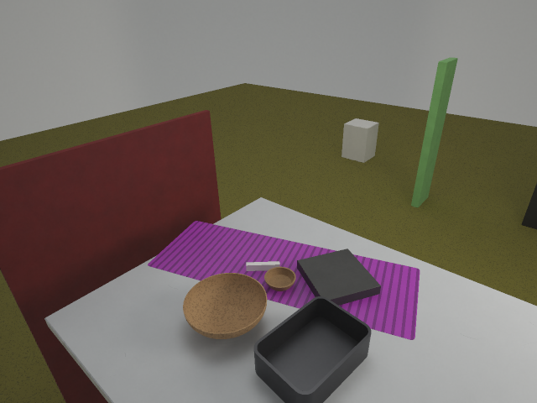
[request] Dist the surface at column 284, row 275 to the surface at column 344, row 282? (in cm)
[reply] 14.9
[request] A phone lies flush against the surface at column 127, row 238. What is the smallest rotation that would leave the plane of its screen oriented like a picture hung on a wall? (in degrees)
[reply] 0
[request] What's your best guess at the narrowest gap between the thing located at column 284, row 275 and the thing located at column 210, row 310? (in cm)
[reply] 4.2
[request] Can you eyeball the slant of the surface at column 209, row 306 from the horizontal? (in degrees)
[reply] 31
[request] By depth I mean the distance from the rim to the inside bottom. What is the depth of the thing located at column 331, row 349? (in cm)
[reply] 5.3
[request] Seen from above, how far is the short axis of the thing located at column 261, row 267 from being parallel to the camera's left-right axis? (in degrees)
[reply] 90
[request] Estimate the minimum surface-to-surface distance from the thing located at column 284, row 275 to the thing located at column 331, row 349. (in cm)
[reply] 9.2
